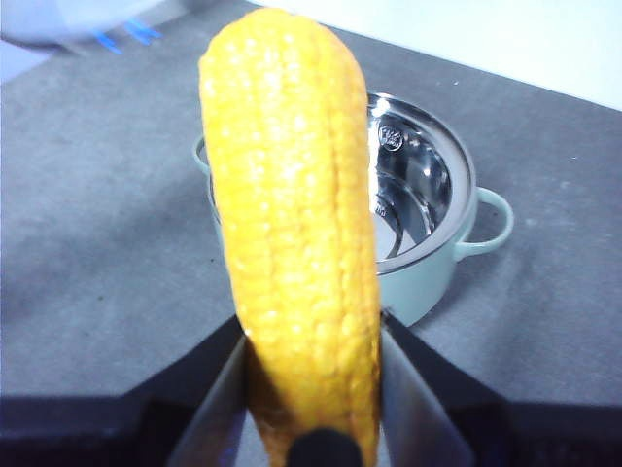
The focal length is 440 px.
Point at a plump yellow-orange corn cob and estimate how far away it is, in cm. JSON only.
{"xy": [293, 215], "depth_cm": 9.6}
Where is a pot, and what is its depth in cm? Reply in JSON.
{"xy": [418, 190], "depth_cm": 44.3}
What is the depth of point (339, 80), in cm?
9.8
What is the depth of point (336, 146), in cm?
9.7
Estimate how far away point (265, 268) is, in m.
0.099
